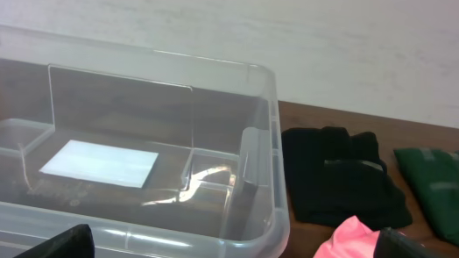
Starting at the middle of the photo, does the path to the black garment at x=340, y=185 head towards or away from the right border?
towards
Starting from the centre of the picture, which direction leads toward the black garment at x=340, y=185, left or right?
right
